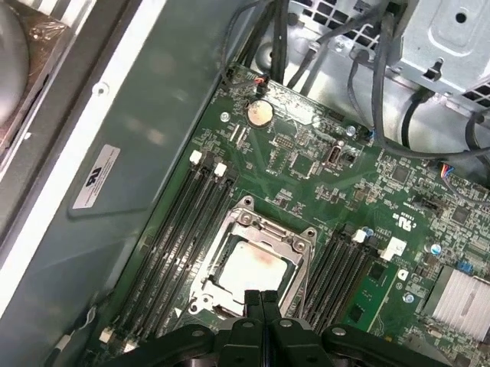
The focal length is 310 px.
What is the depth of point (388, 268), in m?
0.21
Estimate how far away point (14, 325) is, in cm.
12.5
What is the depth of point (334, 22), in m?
0.24
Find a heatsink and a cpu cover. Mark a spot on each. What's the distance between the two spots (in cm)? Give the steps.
Heatsink: pixel (463, 293), depth ~ 22.9 cm
Cpu cover: pixel (246, 222), depth ~ 23.3 cm
Offset across the image ~ 17.4 cm
Depth offset = 23.3 - 22.9 = 0.4 cm
Distance = sqrt(offset across the image**2 + depth offset**2) = sqrt(17.4**2 + 0.4**2) = 17.4 cm
